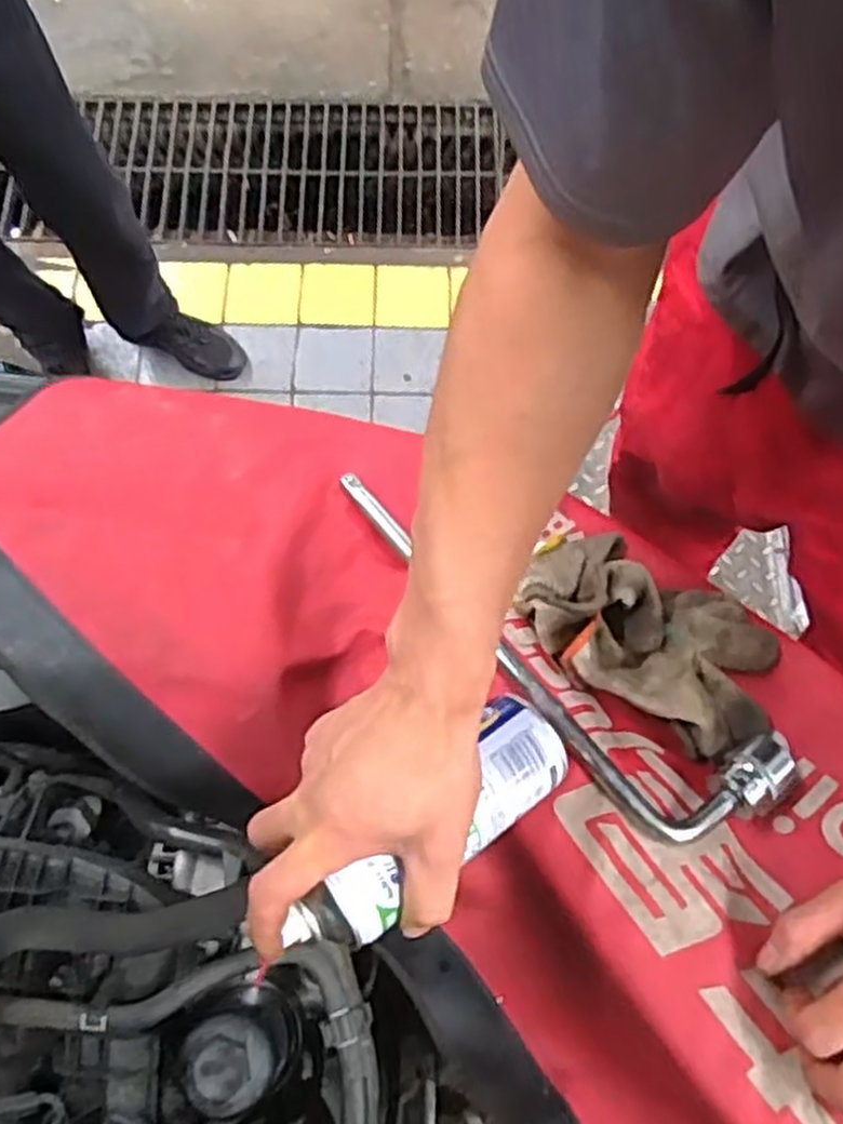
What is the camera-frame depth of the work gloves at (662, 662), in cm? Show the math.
Edge pixels: (529, 567), (772, 727)
Real size across the line of sight ≈ 20.3 cm
Size in the image = √((772 − 529)² + (727 − 567)²) = 291 px
Focal length ≈ 850 px
Distance = focal length × real size ÷ size in the image = 850 × 20.3 ÷ 291 = 59.3 cm
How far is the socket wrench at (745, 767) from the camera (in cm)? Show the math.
Edge pixels: (340, 485), (801, 768)
Real size across the line of sight ≈ 37.7 cm
Size in the image = √((801 − 340)² + (768 − 485)²) = 541 px
Distance = focal length × real size ÷ size in the image = 850 × 37.7 ÷ 541 = 59.2 cm
